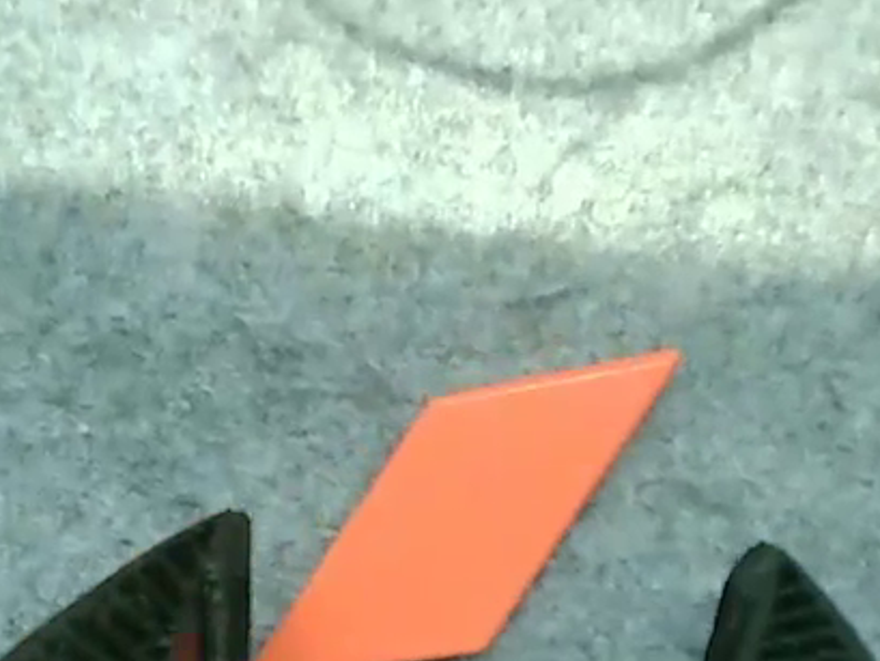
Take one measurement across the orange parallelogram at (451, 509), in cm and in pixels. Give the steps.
Real span ≈ 2.5 cm
Endpoints: (385, 465), (542, 571)
Span in the image = √((542 − 385)² + (571 − 465)²) = 189 px
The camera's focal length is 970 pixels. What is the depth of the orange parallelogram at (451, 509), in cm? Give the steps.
Distance from the camera = focal length × real span ÷ span in the image = 970 × 2.5 ÷ 189 = 12.8 cm
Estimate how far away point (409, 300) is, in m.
0.144
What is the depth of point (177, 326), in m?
0.149
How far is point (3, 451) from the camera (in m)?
0.153
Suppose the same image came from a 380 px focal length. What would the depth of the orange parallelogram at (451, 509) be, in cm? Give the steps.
Distance from the camera = focal length × real span ÷ span in the image = 380 × 2.5 ÷ 189 = 5.0 cm
